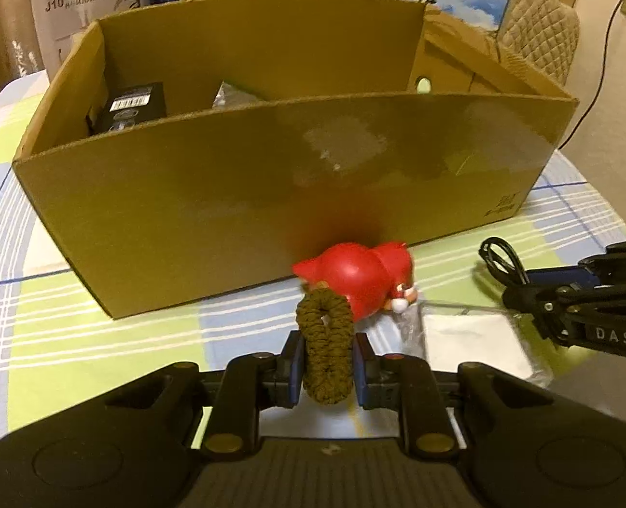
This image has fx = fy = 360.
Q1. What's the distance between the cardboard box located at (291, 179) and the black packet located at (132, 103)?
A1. 15 cm

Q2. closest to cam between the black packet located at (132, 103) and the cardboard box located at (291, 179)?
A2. The cardboard box is nearer.

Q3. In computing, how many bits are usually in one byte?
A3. One byte usually has eight bits.

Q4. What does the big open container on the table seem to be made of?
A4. Brown cardboard

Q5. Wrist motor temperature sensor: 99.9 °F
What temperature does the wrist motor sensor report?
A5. The wrist motor sensor reports 99.9 °F.

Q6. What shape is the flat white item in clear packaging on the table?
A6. Roughly square

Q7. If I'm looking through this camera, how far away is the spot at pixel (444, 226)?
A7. That's 25 cm.

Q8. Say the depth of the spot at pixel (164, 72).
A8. Somewhere near 28 cm.

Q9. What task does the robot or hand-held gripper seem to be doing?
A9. Picking up a small greenish-brown woven item

